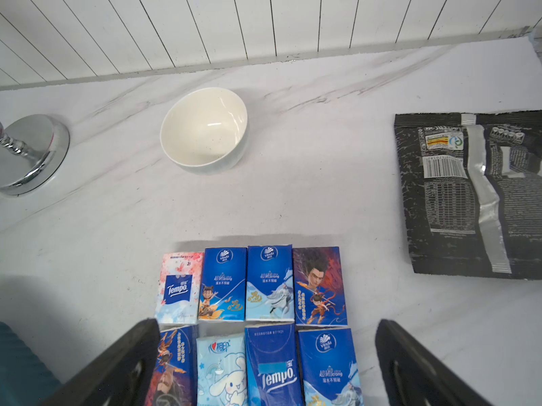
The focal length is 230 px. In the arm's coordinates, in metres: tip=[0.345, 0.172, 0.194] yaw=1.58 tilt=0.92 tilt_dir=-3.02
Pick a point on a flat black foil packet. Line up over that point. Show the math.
Flat black foil packet: pixel (493, 196)
Spot straight below the gripper: (290, 325)
Error right in the image: about 0.234 m
Error up in the image: about 0.127 m
Image right, in the arm's axes = (cos(yaw), sin(yaw)) = (cos(1.58), sin(1.58)) = (-0.009, 1.000)
Image up, in the arm's axes = (-sin(yaw), cos(yaw)) = (-1.000, -0.009)
Move = error right * image right + error up * image up = 0.234 * (-0.009, 1.000) + 0.127 * (-1.000, -0.009) = (-0.129, 0.233) m
Goal = tip + move = (0.345, 0.172) + (-0.129, 0.233) = (0.216, 0.405) m
Length of the move = sqrt((-0.129)^2 + 0.233^2) = 0.266 m
Lined up before the move (within 0.02 m)? 0.266 >= 0.02, so no
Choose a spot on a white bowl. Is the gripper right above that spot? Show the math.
White bowl: pixel (204, 129)
Spot straight below the gripper: (290, 325)
Error right in the image: about -0.129 m
Error up in the image: about 0.257 m
Image right, in the arm's axes = (cos(yaw), sin(yaw)) = (cos(1.58), sin(1.58)) = (-0.009, 1.000)
Image up, in the arm's axes = (-sin(yaw), cos(yaw)) = (-1.000, -0.009)
Move = error right * image right + error up * image up = -0.129 * (-0.009, 1.000) + 0.257 * (-1.000, -0.009) = (-0.256, -0.131) m
Goal = tip + move = (0.345, 0.172) + (-0.256, -0.131) = (0.089, 0.041) m
Length of the move = sqrt((-0.256)^2 + (-0.131)^2) = 0.288 m
Lined up (within 0.02 m)? 0.288 >= 0.02, so no
